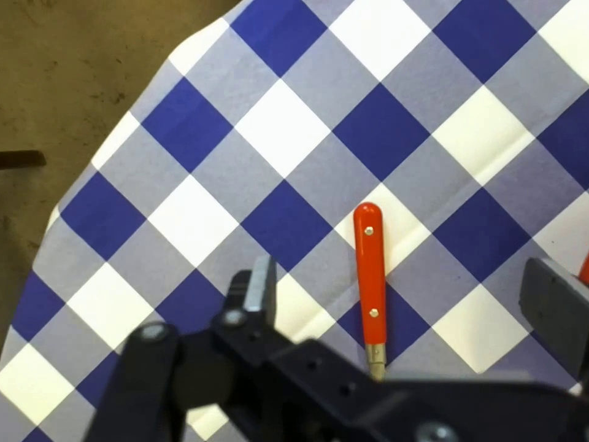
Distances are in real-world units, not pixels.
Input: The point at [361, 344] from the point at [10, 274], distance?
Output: ~115.7 cm
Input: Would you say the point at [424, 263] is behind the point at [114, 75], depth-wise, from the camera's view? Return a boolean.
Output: false
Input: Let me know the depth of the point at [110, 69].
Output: ~103.5 cm
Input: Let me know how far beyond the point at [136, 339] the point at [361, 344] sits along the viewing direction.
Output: ~18.2 cm
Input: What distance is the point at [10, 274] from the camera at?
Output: ~115.9 cm
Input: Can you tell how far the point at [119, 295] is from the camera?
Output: ~30.0 cm
